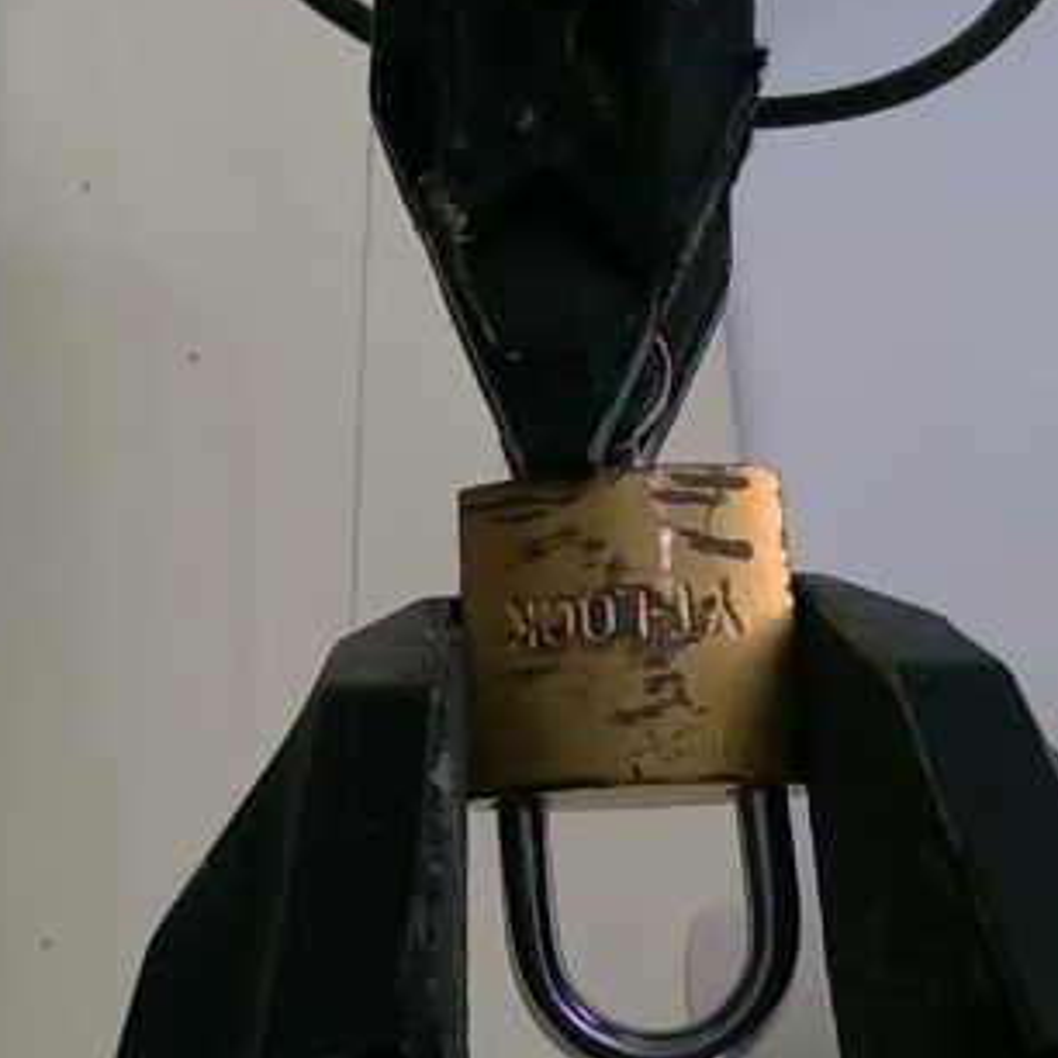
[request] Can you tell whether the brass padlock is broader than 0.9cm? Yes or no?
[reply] yes
